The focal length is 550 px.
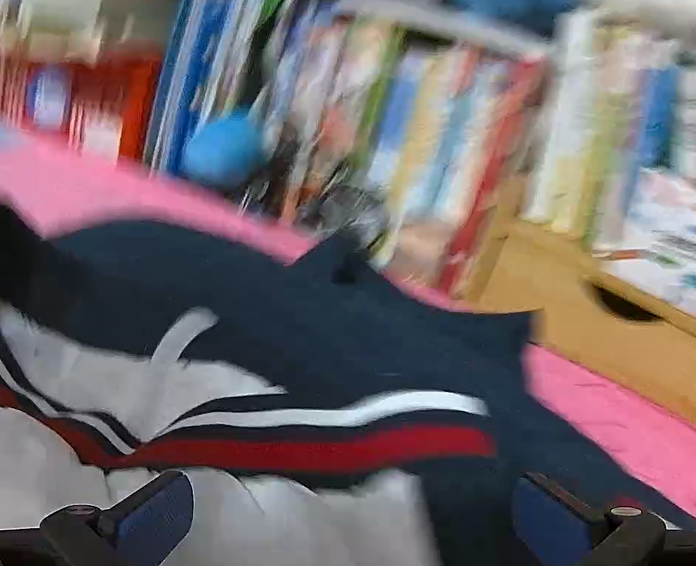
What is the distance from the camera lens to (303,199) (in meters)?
0.543

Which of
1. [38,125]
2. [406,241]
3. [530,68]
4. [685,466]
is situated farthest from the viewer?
[38,125]

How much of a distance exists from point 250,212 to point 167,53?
0.190m

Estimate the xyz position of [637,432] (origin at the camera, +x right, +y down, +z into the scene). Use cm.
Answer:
(21.9, 10.8, 37.0)

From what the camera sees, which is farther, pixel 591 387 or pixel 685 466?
pixel 591 387

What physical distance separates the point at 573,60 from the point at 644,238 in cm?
17.1

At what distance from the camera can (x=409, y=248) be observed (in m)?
0.486

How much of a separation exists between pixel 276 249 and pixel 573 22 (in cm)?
33.8

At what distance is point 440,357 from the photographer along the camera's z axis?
0.325m

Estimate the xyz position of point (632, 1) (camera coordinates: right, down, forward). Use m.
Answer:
(0.247, -0.256, 0.401)

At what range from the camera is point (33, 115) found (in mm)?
610

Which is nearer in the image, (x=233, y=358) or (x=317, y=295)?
(x=233, y=358)

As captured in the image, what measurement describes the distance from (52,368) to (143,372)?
0.048 m

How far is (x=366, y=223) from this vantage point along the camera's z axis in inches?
20.93

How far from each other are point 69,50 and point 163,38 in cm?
10.0

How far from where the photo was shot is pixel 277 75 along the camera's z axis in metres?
0.512

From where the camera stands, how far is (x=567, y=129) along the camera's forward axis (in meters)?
0.461

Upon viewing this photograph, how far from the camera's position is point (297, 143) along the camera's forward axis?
1.739 ft

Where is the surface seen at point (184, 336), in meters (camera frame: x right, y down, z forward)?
(-0.086, 0.027, 0.285)

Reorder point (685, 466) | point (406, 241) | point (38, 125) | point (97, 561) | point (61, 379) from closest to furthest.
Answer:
1. point (97, 561)
2. point (61, 379)
3. point (685, 466)
4. point (406, 241)
5. point (38, 125)

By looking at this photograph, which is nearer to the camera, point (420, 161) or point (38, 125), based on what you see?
point (420, 161)

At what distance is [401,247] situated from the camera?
490 mm

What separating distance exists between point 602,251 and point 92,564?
0.469 metres
